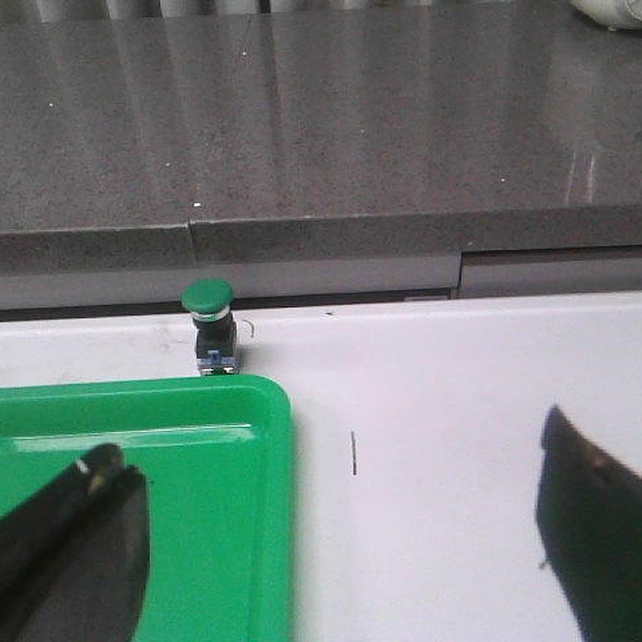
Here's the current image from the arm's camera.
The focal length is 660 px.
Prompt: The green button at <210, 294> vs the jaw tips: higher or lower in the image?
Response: higher

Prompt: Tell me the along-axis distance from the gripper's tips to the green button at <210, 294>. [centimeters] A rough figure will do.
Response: ~36 centimeters

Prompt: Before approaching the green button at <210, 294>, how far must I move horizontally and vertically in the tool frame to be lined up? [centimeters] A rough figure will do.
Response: left: 9 centimeters and down: 9 centimeters

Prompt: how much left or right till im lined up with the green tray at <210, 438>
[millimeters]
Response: left: 87 millimeters

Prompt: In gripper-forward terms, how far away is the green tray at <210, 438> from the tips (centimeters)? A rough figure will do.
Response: ~31 centimeters

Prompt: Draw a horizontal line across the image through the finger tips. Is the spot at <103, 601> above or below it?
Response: below

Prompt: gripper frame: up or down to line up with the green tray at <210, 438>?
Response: down

